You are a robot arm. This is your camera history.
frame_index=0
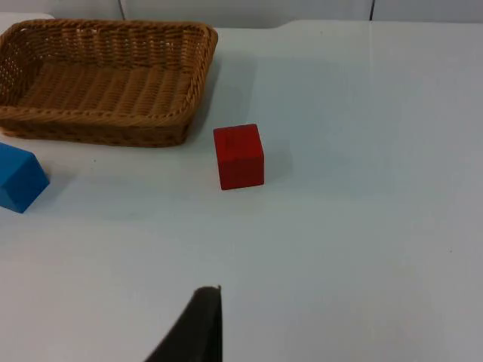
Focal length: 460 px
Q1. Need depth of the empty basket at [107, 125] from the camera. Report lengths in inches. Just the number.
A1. 19.7

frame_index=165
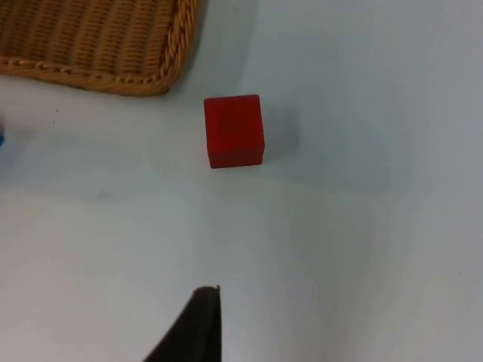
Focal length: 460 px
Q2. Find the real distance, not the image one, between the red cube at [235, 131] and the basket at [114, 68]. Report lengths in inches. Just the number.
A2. 5.8

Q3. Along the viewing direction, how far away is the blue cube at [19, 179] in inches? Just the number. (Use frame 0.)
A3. 19.0

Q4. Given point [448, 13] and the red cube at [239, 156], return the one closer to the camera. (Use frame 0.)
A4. red cube at [239, 156]

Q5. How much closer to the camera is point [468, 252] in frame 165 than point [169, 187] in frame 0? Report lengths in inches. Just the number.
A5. 4.3

